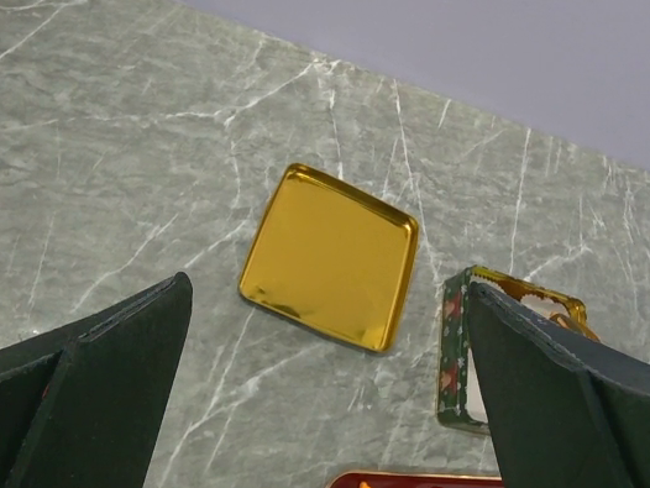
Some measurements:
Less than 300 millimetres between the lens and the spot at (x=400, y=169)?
No
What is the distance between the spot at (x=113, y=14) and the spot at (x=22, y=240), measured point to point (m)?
0.291 metres
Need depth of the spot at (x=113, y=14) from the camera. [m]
0.561 metres
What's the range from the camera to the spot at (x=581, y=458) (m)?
0.076 metres
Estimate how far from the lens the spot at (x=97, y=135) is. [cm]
49.8 centimetres
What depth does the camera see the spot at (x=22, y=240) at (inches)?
17.2 inches
